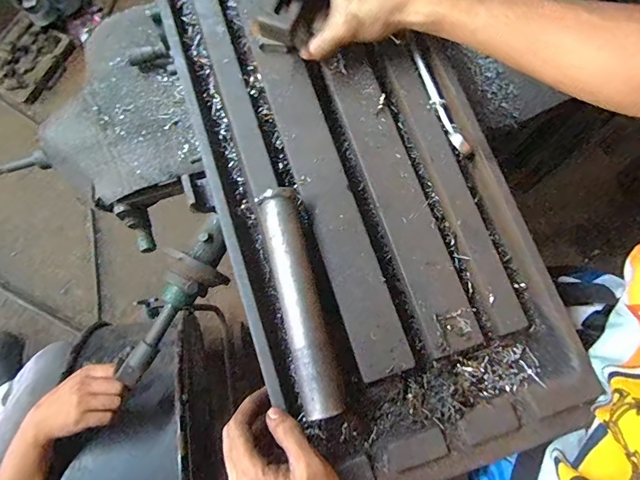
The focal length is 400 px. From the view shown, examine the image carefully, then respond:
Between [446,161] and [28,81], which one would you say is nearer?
[446,161]

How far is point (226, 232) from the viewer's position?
0.369 m

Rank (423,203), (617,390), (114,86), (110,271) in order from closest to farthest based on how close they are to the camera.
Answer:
(617,390) < (423,203) < (114,86) < (110,271)

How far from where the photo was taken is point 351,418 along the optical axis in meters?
0.343

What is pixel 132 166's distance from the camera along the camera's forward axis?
1.858ft

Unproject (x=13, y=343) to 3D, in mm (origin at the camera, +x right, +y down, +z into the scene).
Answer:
(-994, 336, 1305)

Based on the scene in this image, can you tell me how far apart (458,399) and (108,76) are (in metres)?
0.619

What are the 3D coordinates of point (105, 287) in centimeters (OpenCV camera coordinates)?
(-75.6, 16.8, 141.9)

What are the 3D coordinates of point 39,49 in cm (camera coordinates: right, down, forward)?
(-108.3, -73.4, 155.4)

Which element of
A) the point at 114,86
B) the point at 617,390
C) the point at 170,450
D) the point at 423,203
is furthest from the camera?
the point at 170,450

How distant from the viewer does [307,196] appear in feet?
1.241

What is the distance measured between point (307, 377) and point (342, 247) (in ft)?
0.385

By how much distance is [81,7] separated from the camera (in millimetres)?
1636

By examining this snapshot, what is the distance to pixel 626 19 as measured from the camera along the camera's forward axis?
303mm

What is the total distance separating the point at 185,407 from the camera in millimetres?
664

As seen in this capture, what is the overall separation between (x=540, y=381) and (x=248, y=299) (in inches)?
10.33

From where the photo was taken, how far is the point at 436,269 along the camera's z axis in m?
0.364

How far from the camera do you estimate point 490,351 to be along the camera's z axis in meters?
0.372

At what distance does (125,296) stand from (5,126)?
2.683 ft

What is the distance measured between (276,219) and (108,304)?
1310mm

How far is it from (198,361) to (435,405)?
20.02 inches

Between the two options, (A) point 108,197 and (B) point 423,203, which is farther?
(A) point 108,197
